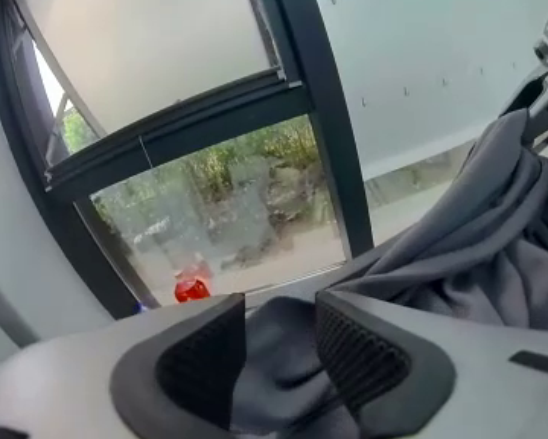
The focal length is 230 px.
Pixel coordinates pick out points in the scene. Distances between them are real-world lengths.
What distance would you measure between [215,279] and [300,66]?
80.2cm

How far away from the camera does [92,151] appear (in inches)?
20.64

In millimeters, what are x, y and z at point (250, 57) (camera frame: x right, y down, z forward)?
(-78, -498, 604)

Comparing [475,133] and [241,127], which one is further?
[475,133]

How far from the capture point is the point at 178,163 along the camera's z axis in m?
0.684

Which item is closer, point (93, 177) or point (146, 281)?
point (93, 177)

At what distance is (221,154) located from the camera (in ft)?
2.211

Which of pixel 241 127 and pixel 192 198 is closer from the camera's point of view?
pixel 241 127

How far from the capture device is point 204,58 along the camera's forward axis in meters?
0.604

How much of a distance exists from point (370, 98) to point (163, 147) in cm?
59.4

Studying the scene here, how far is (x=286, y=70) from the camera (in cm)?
46.7

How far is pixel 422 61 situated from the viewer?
524mm

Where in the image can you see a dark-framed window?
(250, 25)

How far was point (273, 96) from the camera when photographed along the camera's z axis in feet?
1.617

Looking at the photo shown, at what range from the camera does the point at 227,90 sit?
479mm

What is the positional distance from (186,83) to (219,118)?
294 mm

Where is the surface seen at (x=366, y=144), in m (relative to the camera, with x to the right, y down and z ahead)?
(0.283, -0.227, 0.648)

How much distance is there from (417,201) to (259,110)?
64.5 cm
